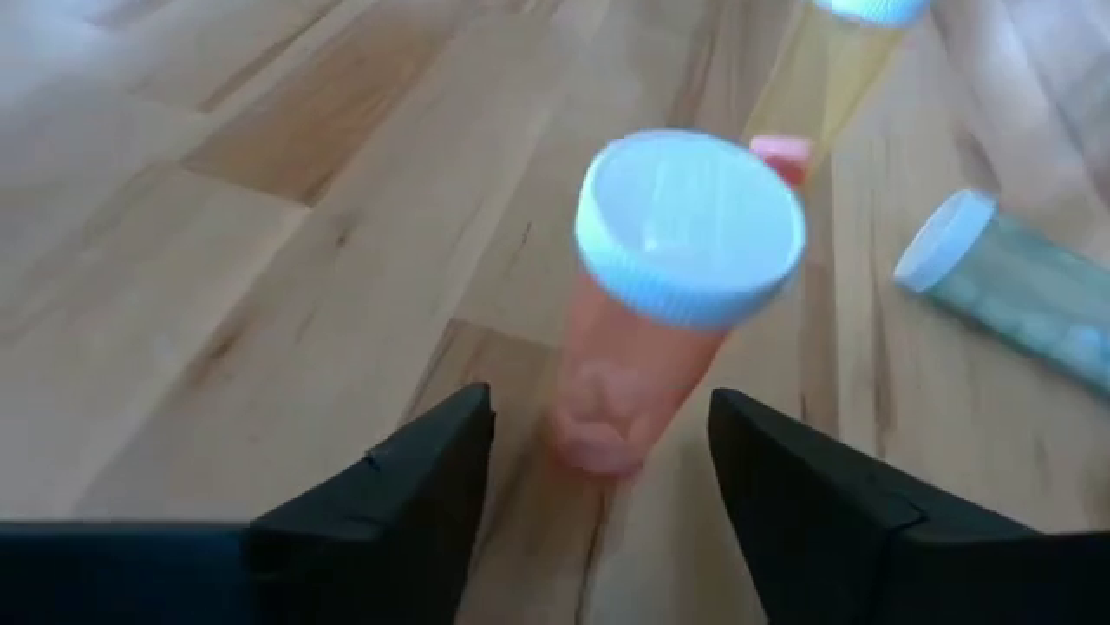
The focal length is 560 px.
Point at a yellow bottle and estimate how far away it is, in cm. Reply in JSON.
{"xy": [845, 35], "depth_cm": 11.8}
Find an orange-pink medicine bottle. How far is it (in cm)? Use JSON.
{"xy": [687, 219], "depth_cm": 6.2}
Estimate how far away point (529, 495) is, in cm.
10.3
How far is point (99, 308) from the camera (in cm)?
11.5
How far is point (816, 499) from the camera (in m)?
0.072
